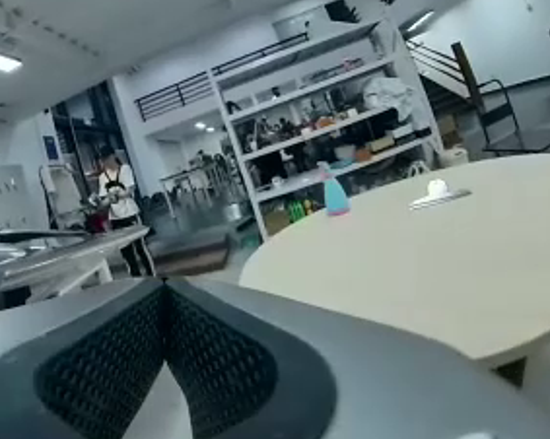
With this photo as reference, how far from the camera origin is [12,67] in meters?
1.64

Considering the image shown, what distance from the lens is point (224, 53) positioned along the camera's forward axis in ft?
14.96

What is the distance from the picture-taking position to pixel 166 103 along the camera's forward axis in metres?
4.59

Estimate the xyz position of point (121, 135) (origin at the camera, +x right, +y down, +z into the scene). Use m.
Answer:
(-2.707, -1.427, 4.621)

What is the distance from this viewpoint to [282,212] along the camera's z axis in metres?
3.07

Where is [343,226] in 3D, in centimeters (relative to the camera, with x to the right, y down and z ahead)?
(22.4, 2.6, 104.7)

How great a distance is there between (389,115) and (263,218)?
71.17 inches

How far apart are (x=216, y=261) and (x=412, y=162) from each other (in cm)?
229.7

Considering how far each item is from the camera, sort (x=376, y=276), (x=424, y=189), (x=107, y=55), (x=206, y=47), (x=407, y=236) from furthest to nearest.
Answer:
(x=206, y=47), (x=107, y=55), (x=424, y=189), (x=407, y=236), (x=376, y=276)

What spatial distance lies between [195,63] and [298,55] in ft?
8.50

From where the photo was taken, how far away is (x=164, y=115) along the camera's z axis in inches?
182.34

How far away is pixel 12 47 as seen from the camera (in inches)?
68.82

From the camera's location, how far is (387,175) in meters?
3.38

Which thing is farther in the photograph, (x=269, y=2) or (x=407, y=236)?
(x=269, y=2)

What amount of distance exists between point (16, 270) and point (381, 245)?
79.9 centimetres

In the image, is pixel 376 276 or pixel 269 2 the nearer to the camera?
pixel 376 276

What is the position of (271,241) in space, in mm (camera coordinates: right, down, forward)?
(-13, 81, 1124)

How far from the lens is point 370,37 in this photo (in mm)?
3142

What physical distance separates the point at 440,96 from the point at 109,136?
21.430ft

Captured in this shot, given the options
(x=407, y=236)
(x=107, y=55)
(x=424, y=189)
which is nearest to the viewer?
(x=407, y=236)

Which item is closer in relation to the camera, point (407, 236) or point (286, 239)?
point (407, 236)

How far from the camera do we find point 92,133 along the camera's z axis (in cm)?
434.3

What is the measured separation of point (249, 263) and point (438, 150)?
9.577 feet
